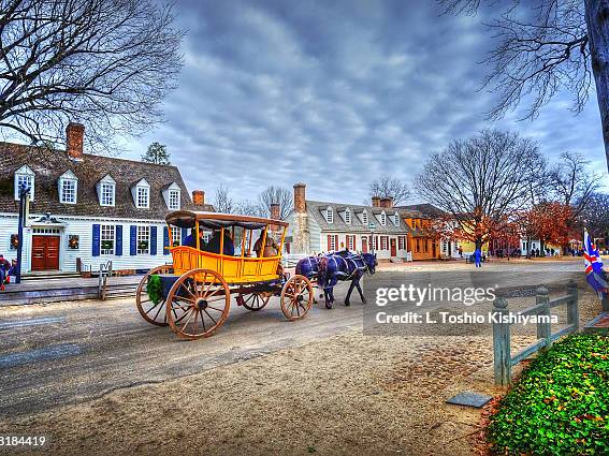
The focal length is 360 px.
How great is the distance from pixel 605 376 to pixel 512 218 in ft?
121

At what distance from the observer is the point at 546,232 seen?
133 feet

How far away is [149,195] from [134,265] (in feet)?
16.8

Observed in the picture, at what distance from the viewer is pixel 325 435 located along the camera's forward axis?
365cm

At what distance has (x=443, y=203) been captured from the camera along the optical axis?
38397mm

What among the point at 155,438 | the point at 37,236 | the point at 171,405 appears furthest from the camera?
the point at 37,236

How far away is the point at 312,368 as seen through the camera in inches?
223

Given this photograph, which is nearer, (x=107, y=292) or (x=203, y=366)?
(x=203, y=366)

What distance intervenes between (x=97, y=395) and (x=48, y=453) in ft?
4.56

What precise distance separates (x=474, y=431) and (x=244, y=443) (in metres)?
2.28

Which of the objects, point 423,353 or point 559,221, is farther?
point 559,221

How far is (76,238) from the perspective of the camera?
21495 millimetres

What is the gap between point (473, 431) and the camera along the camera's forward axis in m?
3.65

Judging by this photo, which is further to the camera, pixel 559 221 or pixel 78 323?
pixel 559 221

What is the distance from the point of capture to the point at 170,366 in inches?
227

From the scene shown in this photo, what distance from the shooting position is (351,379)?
17.0 feet

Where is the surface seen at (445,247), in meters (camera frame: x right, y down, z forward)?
(19.43, 2.67, 50.31)

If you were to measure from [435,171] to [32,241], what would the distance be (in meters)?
35.2

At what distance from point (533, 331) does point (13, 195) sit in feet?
81.3

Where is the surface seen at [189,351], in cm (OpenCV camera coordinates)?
(-209, 224, 660)

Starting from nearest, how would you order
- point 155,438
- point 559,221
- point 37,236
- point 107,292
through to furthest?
point 155,438 < point 107,292 < point 37,236 < point 559,221

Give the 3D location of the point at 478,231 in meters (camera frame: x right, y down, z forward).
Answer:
(17.30, 0.32, 36.21)

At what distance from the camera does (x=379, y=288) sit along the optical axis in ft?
54.8
